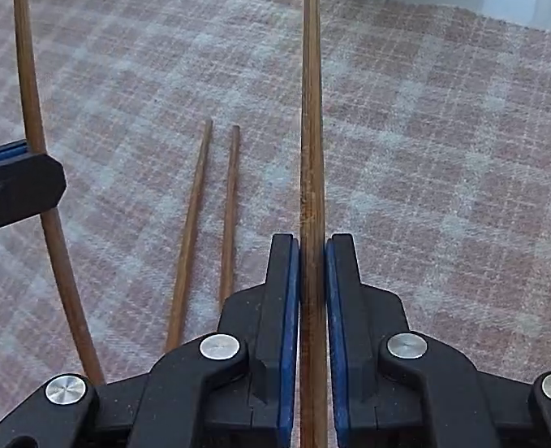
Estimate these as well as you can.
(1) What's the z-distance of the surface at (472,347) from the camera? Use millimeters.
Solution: 205 millimeters
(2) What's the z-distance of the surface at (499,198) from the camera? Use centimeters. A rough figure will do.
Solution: 23 centimeters
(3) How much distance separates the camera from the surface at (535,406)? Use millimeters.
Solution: 66 millimeters
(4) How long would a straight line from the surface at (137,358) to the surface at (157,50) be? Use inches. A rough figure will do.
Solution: 8 inches
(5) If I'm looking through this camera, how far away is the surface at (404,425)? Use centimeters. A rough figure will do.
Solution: 7 centimeters
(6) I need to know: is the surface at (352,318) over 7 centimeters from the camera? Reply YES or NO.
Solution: YES
